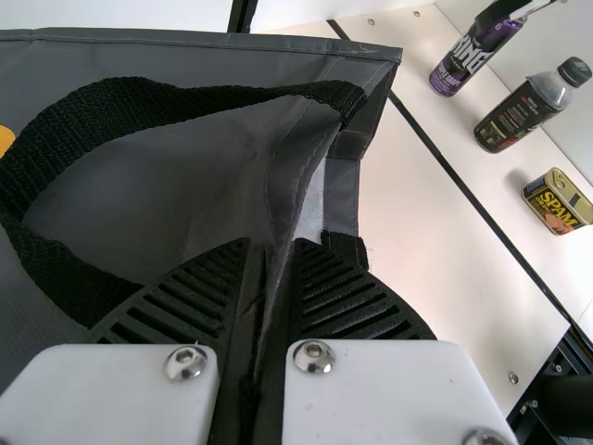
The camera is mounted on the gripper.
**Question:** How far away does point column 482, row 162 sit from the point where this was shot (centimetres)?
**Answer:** ~58.2 cm

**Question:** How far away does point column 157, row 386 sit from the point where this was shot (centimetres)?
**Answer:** ~6.7 cm

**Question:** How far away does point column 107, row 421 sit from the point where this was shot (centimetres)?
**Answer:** ~6.1 cm

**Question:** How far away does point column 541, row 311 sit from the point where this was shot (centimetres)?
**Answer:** ~49.1 cm

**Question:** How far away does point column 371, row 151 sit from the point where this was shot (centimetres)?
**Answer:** ~50.7 cm

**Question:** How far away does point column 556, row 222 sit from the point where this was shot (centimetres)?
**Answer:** ~55.7 cm

